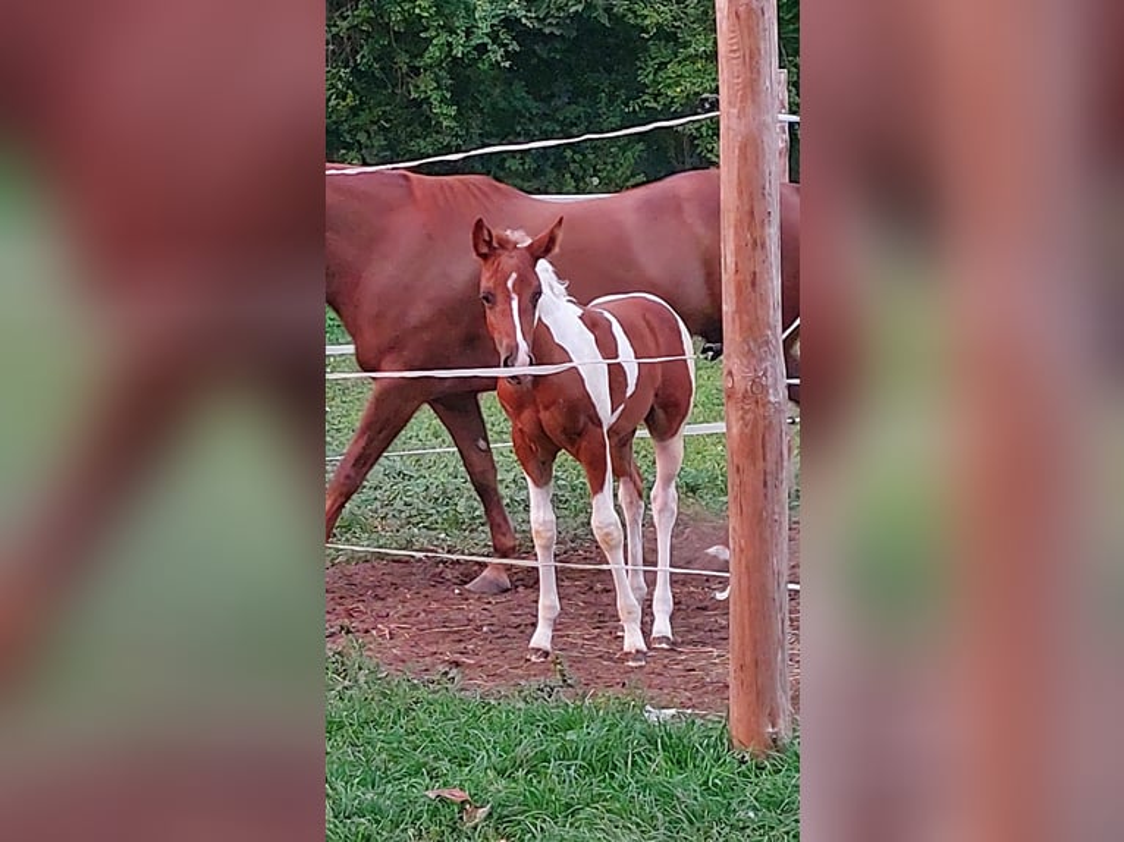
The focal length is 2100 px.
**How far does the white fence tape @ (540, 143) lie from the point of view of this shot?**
5.08 m, roughly.

